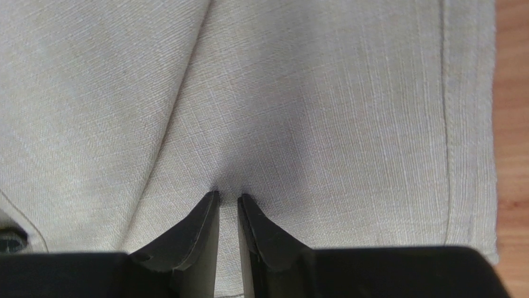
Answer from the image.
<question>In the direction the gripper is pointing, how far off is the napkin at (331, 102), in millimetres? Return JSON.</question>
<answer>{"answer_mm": 14}</answer>
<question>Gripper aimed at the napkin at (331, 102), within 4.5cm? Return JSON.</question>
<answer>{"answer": false}</answer>
